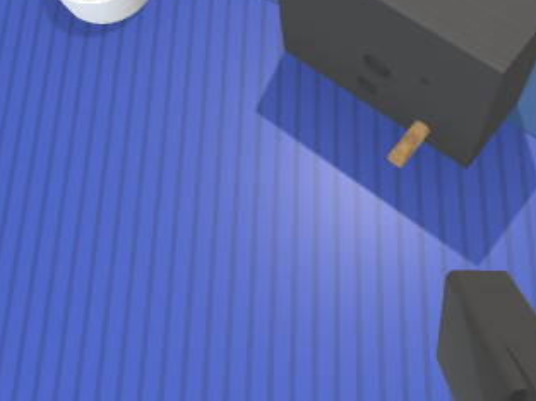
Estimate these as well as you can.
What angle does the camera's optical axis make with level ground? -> Approx. 70°
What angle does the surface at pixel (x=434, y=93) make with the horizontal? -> Approx. 90°
